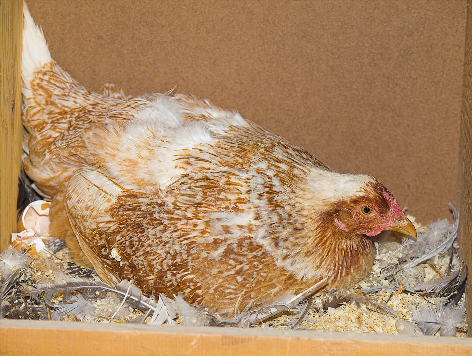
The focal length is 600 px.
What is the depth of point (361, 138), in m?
0.615
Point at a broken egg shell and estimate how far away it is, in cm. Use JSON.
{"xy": [36, 217], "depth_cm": 58.9}
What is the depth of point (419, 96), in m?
0.599
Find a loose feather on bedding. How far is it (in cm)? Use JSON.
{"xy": [434, 286], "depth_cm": 52.1}
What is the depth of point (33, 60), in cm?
57.6
